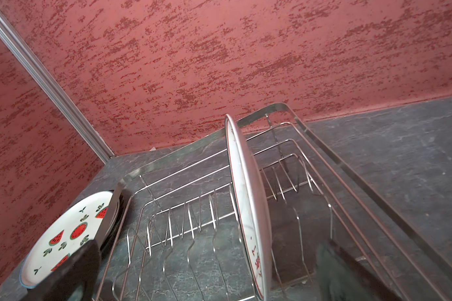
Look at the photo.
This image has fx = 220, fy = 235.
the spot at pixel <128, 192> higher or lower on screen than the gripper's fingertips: higher
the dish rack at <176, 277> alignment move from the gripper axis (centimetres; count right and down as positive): -4, 24
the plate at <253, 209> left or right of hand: right
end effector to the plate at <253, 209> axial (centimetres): 5
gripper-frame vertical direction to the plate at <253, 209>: down
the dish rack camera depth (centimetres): 32
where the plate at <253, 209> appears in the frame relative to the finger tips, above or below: above
